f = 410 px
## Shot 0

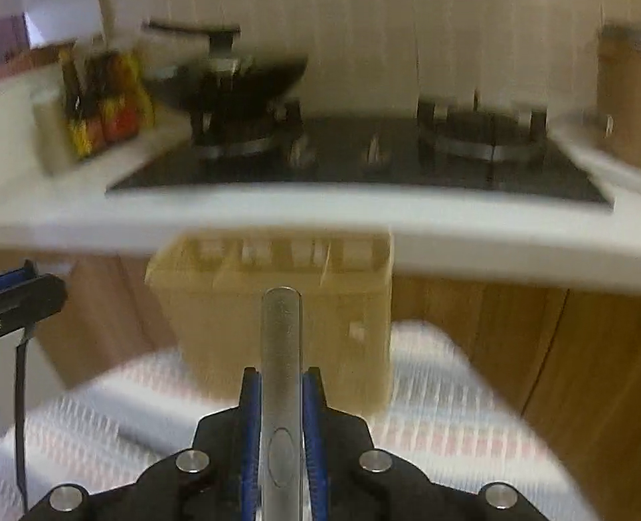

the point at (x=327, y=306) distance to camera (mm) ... 279
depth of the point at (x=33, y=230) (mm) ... 553
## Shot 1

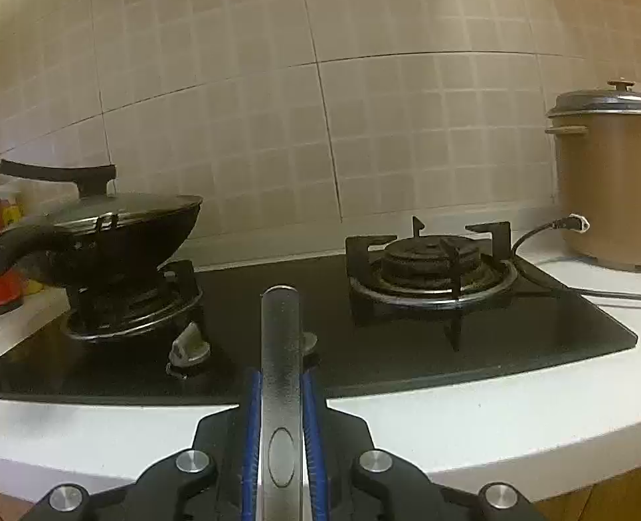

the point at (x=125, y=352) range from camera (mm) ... 411
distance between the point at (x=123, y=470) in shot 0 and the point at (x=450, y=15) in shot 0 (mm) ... 977
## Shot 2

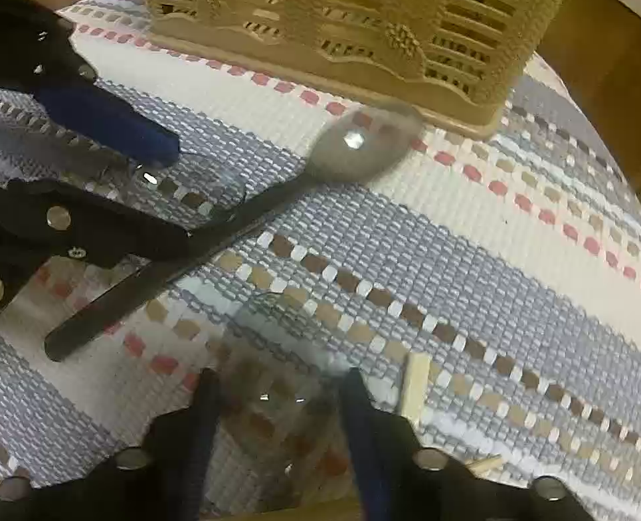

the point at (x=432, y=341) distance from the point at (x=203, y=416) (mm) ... 80
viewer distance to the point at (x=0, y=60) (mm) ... 90
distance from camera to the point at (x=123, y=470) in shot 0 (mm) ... 305
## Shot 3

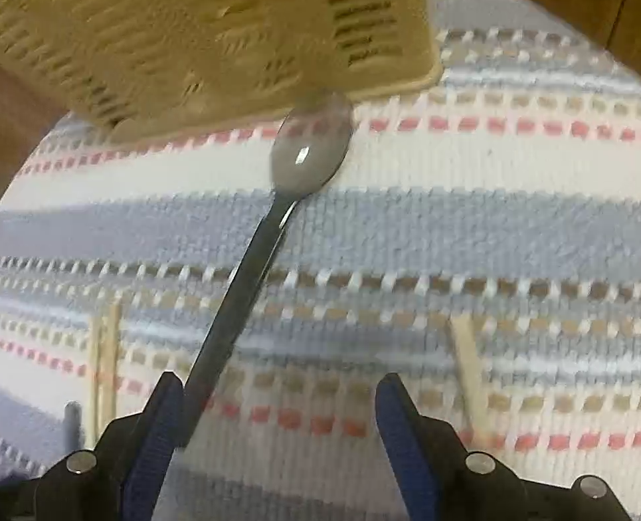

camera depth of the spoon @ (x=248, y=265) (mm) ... 171
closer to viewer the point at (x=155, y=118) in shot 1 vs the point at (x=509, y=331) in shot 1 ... point at (x=509, y=331) in shot 1
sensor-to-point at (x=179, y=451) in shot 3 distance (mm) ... 158
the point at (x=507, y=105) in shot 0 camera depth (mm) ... 825
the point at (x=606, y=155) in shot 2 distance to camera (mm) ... 179
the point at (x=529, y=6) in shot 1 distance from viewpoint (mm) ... 652
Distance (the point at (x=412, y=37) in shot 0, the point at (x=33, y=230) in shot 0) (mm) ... 851
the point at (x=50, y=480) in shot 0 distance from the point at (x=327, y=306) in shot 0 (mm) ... 320
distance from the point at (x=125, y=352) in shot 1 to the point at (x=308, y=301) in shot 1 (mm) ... 226
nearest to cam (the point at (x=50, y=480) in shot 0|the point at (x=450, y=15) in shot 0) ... point at (x=50, y=480) in shot 0
